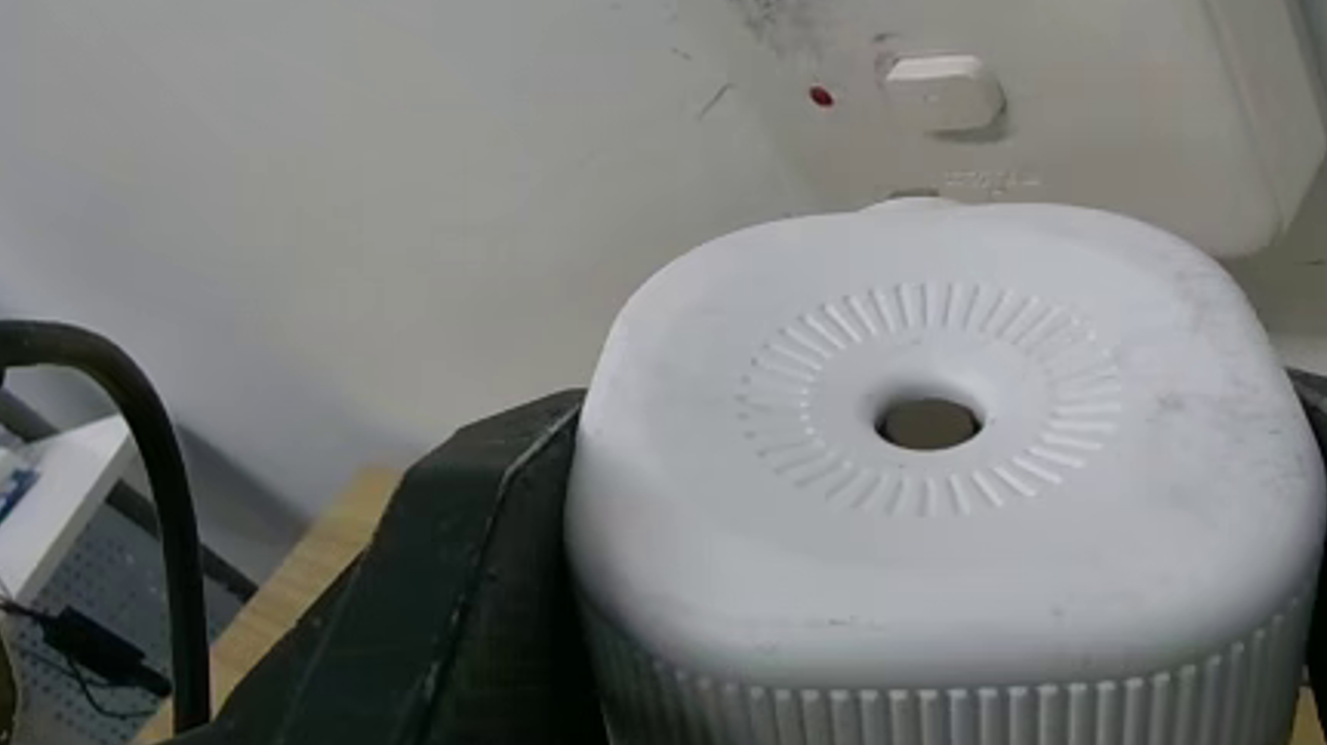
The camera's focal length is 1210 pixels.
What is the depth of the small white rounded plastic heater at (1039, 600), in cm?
8.0
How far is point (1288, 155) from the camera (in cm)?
16.7
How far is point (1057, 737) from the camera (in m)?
0.074
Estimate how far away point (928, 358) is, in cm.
9.9
